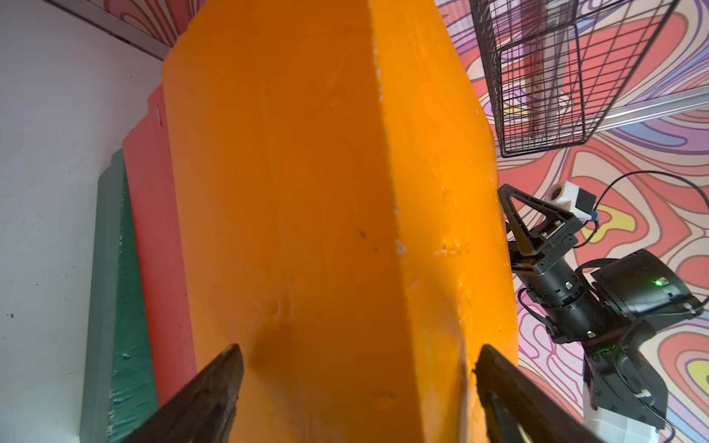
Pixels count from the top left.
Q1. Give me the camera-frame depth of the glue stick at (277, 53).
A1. I don't see a glue stick.

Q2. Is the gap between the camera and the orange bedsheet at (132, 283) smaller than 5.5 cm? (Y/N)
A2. This photo doesn't show any orange bedsheet.

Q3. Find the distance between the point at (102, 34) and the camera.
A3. Seen from the camera, the point at (102, 34) lies at a depth of 28.6 cm.

